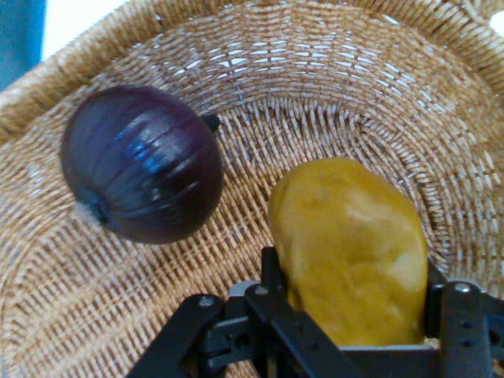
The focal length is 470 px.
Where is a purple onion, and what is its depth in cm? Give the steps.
Pixel: (142, 176)
Edges: (67, 123), (217, 204)
Span in the image = √((217 - 67)² + (204 - 123)²) = 170 px
Actual span ≈ 7.4 cm
Distance from the camera = focal length · actual span / span in the image = 470 · 7.4 / 170 = 20.5 cm
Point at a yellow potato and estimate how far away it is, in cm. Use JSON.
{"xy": [346, 248], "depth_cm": 14.7}
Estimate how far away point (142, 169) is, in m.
0.192
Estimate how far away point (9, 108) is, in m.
0.205
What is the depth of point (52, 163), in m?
0.245
